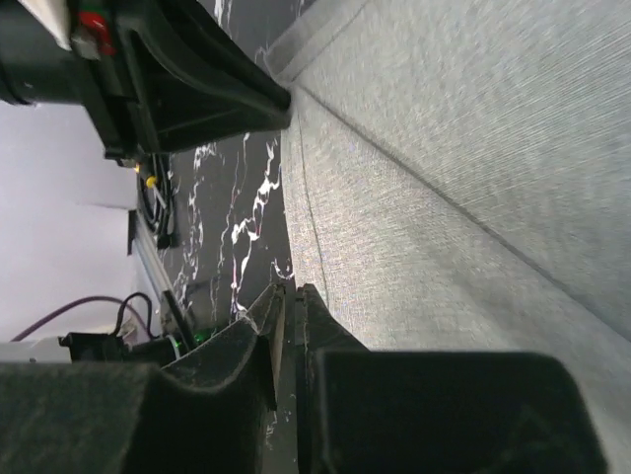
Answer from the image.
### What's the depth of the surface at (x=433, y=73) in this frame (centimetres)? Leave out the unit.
17.7

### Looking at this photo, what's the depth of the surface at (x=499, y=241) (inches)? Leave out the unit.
6.3

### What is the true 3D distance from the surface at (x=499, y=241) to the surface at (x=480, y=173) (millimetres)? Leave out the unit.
27

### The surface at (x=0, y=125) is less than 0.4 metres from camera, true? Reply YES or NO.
NO

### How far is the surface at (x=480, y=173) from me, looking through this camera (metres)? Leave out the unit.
0.162

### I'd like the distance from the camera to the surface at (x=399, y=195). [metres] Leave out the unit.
0.197

